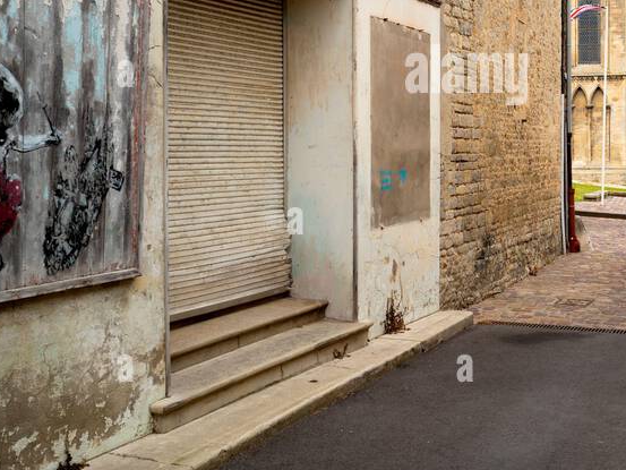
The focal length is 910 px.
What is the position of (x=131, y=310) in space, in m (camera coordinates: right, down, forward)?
(-1.00, 0.41, 5.48)

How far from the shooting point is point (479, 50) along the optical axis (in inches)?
419

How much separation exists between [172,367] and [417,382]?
1924 millimetres

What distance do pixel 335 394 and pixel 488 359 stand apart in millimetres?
1826

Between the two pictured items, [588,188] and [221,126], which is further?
[588,188]

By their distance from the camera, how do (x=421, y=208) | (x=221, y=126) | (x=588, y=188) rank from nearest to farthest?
(x=221, y=126) → (x=421, y=208) → (x=588, y=188)

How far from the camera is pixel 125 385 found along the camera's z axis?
5.46 metres

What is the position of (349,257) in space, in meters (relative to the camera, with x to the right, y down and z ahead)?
(0.33, 0.19, 7.94)

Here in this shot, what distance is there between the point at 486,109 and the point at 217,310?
16.2 feet

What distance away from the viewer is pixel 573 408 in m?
6.27

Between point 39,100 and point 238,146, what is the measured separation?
285cm

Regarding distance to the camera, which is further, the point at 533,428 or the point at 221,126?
the point at 221,126

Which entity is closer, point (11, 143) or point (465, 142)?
point (11, 143)

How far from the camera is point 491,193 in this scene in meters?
11.2

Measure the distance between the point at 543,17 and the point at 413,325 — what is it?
6.80 m

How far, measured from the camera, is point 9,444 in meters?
4.74

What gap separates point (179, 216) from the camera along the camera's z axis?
6.90 m

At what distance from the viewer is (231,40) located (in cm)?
743

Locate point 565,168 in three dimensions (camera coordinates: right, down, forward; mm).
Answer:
(4324, -1123, 15167)

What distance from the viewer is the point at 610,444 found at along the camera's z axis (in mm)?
5476

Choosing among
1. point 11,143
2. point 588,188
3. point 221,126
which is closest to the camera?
point 11,143

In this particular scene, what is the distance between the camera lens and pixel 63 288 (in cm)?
499

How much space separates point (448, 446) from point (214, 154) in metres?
2.96
